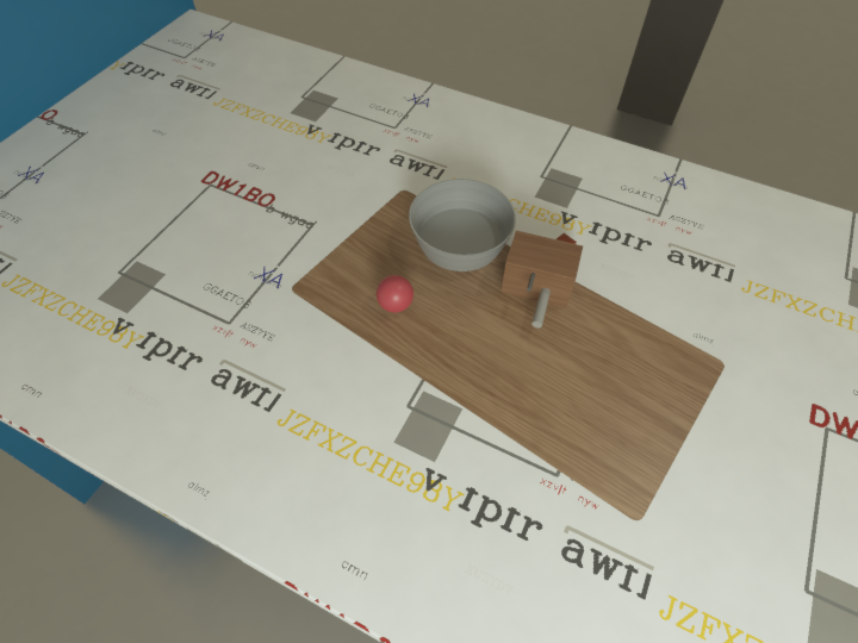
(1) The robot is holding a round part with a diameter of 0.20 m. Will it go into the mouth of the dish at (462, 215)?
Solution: no
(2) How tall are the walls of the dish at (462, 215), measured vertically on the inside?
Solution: about 0.04 m
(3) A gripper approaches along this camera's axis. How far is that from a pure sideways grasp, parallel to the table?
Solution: about 55°
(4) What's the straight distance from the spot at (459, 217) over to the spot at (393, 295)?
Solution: about 0.18 m
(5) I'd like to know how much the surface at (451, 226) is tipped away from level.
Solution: about 0°
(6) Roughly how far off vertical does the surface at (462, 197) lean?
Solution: about 17°
